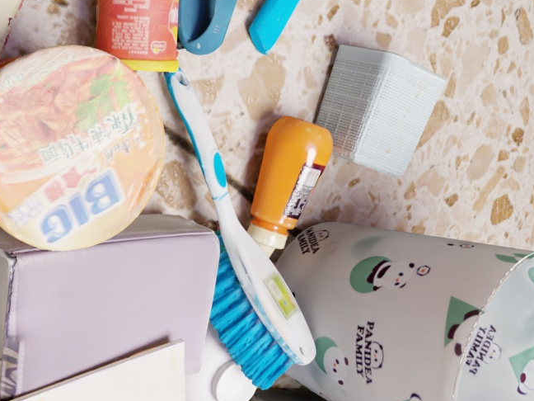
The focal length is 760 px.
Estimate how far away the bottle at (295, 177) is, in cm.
76.1
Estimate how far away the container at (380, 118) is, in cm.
78.4
